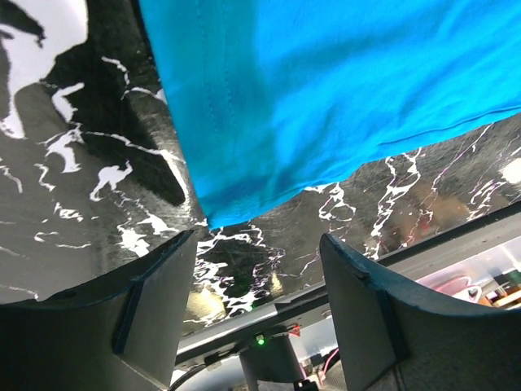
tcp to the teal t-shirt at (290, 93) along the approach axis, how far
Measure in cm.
2.3 cm.
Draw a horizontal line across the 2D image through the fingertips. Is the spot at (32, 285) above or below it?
Below.
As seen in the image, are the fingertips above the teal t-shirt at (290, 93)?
No.
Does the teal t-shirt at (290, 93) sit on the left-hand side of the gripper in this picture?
No.
